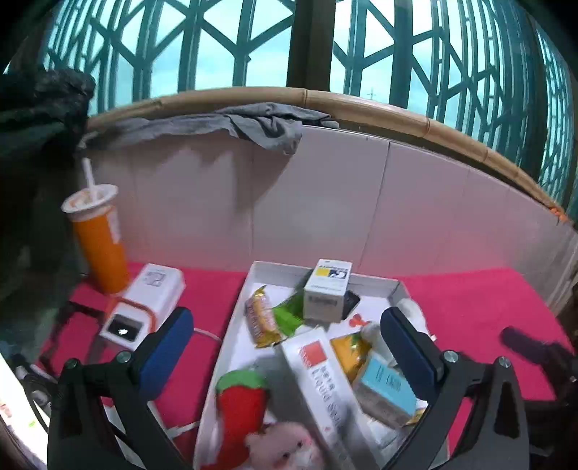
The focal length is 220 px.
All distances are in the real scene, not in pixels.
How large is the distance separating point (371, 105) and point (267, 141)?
0.583ft

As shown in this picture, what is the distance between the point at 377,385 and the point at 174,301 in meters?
0.283

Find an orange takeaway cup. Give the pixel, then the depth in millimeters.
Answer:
(99, 239), 221 millimeters

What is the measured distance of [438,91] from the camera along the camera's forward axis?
41.4cm

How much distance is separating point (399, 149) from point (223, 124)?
0.258m

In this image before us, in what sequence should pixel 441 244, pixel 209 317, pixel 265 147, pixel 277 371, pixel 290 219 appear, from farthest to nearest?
pixel 441 244, pixel 290 219, pixel 209 317, pixel 265 147, pixel 277 371

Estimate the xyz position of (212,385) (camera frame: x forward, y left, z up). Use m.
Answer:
(0.174, 0.072, -0.137)

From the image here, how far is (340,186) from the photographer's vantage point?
1.042 ft

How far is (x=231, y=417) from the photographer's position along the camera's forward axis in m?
0.154

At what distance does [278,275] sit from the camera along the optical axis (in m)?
0.355

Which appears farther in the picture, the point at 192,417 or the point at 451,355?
the point at 192,417

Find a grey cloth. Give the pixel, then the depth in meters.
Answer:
(267,127), 0.259 meters

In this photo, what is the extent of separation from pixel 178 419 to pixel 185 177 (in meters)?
0.318

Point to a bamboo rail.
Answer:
[379,105]

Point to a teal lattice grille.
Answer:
(224,47)

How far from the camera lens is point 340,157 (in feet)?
0.965

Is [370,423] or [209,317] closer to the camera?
[370,423]

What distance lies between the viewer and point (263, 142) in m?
0.261

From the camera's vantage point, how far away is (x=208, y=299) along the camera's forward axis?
0.321 meters

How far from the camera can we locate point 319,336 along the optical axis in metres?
0.184

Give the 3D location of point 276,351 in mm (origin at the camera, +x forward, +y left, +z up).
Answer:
(260, 14, -138)
